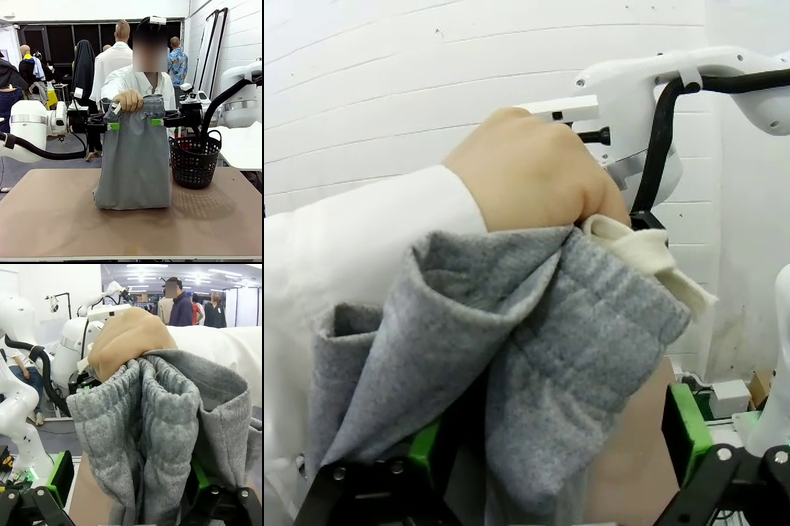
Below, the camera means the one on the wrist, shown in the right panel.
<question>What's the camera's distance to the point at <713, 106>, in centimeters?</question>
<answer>About 148.6 centimeters from the camera.</answer>
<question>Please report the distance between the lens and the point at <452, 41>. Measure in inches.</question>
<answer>62.7 inches or so.</answer>
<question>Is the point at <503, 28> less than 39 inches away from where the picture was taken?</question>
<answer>no</answer>
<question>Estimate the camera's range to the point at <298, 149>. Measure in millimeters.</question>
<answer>About 1791 millimeters.</answer>
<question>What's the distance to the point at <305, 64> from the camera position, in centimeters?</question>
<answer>Somewhere near 164.1 centimeters.</answer>
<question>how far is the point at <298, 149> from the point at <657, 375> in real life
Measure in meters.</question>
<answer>Roughly 1.975 meters.</answer>
